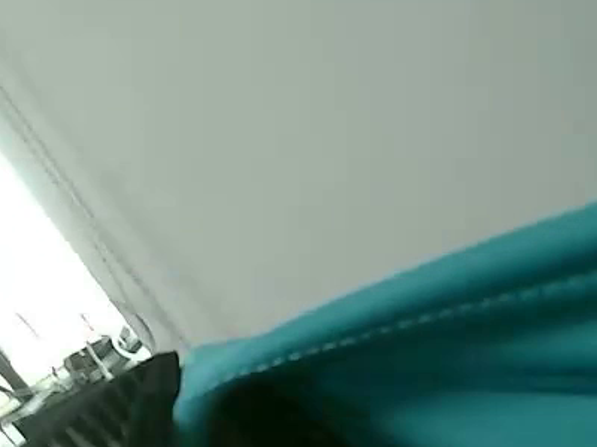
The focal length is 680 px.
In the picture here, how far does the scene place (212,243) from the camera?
2.115 feet

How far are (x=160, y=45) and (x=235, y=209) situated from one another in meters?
0.16

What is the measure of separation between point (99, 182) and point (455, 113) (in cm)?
34.4

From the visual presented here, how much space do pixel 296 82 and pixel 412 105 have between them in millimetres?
98

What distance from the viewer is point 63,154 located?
669 mm

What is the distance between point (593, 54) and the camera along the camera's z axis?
0.51m

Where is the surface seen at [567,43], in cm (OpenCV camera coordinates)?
(18.8, -12.7, 51.4)

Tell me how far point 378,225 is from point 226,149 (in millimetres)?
152

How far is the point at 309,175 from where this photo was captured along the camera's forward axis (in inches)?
23.53

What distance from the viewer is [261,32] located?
1.904 ft

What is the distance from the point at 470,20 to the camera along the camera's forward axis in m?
0.53

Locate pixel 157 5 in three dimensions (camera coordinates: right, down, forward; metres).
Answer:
(-0.126, -0.196, 0.605)

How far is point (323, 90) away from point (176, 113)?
0.14 meters

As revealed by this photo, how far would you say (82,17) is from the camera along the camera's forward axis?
629 mm

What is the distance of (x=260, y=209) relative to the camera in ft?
2.04

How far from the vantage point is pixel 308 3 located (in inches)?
22.18

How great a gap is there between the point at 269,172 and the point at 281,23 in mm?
126

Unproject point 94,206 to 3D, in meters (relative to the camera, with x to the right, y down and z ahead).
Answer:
(-0.208, -0.018, 0.675)
